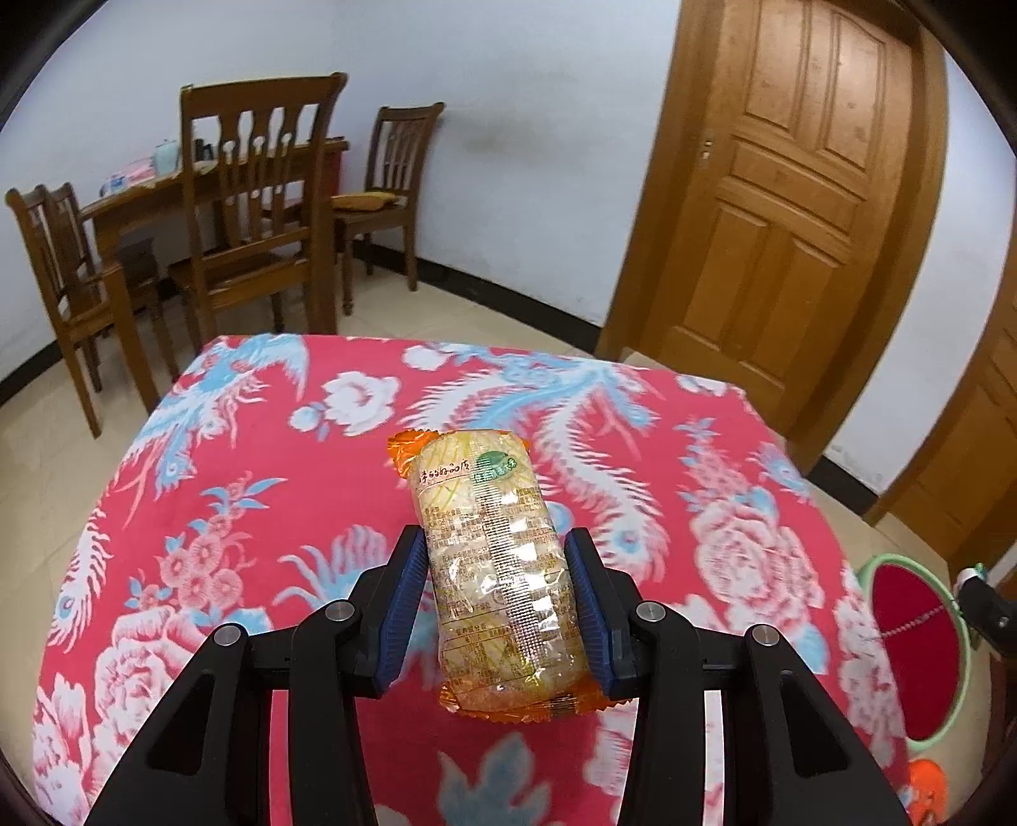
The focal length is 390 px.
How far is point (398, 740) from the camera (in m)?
0.123
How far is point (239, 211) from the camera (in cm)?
69.9
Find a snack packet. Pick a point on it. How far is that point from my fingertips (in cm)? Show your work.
Where the fingertips would meet: pixel (499, 536), depth ~ 13.1 cm
Snack packet: pixel (493, 566), depth ~ 10.4 cm
Forward = object depth - fingertip depth = 10.4 - 13.1 = -2.7 cm
Right of the fingertips ~ -0.1 cm
Down from the fingertips ~ 0.2 cm
Total distance = sqrt(forward**2 + right**2 + down**2) = sqrt((-2.7)**2 + (-0.1)**2 + 0.2**2) = 2.7 cm
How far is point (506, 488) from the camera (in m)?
0.121
